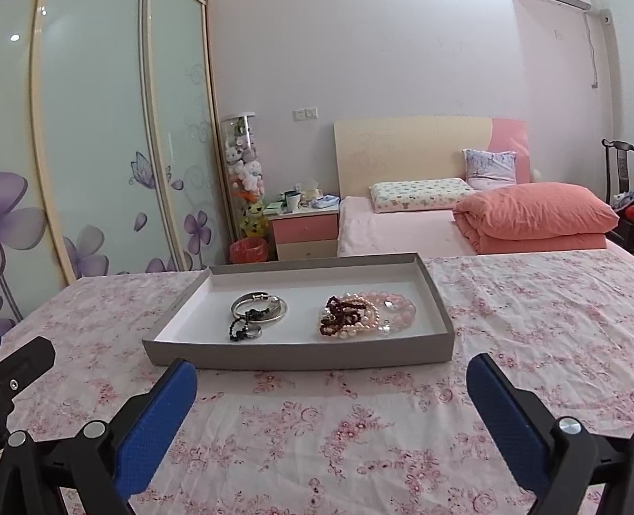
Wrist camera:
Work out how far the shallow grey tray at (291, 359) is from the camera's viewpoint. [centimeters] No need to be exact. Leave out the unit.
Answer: 29
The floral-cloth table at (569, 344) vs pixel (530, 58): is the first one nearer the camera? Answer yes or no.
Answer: yes
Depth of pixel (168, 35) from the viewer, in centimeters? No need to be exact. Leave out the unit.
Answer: 151
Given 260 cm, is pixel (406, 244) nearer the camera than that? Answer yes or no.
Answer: yes
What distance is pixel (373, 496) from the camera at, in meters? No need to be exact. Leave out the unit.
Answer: 0.17
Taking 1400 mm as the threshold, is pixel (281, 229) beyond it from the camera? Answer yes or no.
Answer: yes
